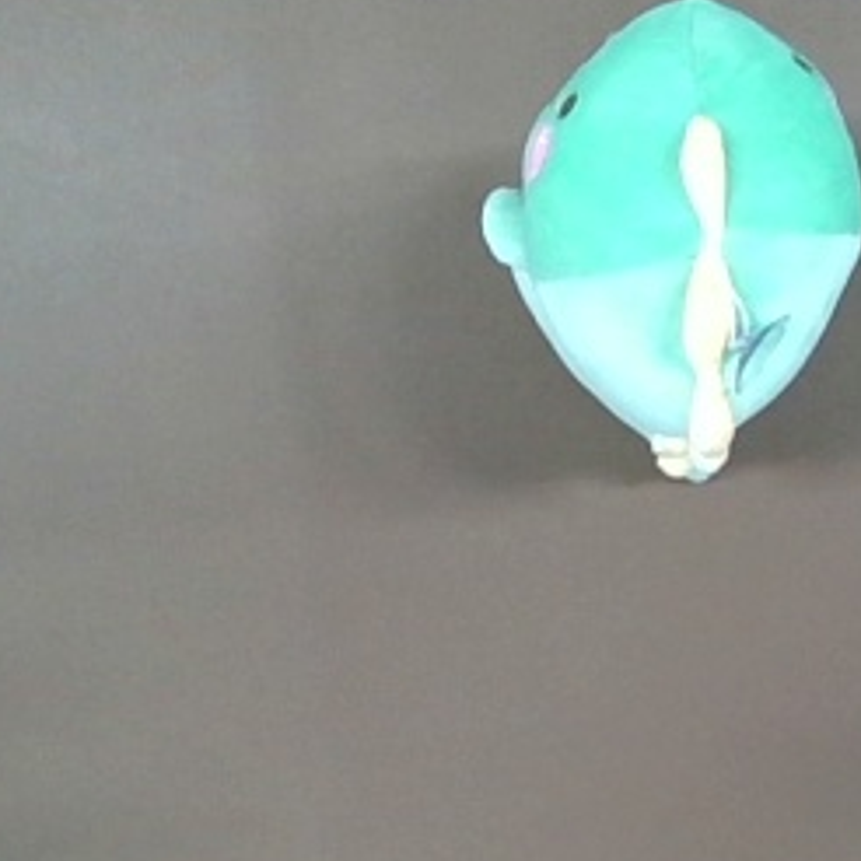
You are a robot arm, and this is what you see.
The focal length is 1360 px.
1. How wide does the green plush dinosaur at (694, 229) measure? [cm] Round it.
10 centimeters
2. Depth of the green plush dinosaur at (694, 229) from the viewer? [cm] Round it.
37 centimeters
